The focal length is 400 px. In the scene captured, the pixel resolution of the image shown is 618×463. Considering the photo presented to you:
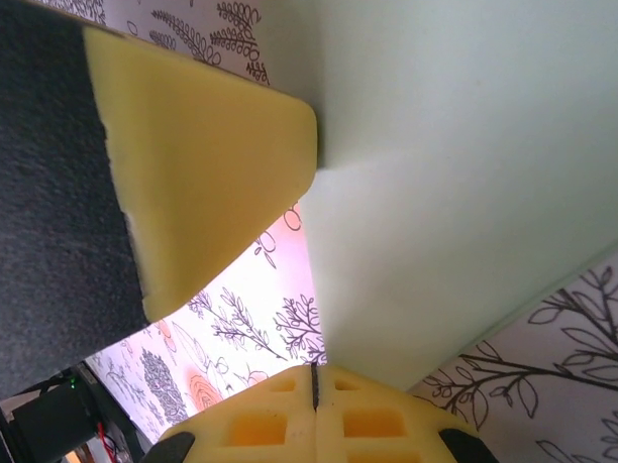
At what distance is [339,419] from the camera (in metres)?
0.066

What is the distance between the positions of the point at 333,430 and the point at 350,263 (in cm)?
3.1

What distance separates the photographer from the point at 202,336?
14.9 cm

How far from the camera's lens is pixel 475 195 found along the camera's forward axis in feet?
0.186

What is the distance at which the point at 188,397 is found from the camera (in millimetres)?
189

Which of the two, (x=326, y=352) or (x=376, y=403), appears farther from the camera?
(x=326, y=352)

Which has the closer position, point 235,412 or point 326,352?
point 235,412

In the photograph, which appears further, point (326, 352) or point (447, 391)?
point (326, 352)

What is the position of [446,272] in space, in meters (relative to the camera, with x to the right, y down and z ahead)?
(0.023, 0.007, 0.064)

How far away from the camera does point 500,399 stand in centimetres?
6.5

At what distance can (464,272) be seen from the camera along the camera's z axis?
0.062 meters

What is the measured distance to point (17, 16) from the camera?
0.036 metres

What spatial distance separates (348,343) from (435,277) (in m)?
0.031

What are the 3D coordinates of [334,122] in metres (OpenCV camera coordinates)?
(0.005, -0.019, 0.070)

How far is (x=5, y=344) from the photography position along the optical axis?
0.152 feet

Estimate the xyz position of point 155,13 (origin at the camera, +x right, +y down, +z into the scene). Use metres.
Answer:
(-0.039, -0.055, 0.099)

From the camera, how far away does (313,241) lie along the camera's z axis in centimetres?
8.5

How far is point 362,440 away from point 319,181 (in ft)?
0.151

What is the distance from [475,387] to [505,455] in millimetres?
13

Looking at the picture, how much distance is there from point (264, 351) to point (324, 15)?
0.298 feet

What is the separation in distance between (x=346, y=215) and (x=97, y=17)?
0.107m
